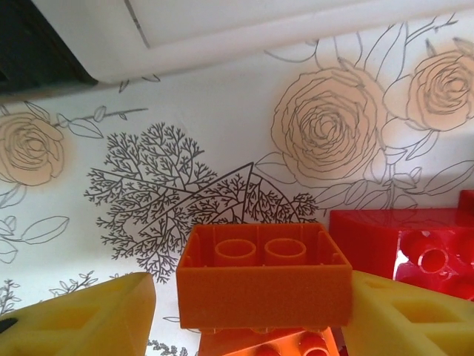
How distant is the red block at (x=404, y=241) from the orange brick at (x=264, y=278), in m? about 0.046 m
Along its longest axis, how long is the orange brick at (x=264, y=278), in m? about 0.048 m
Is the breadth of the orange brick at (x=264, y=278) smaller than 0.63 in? no
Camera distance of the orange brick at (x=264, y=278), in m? about 0.077 m
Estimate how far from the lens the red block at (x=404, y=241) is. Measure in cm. about 8.9 cm
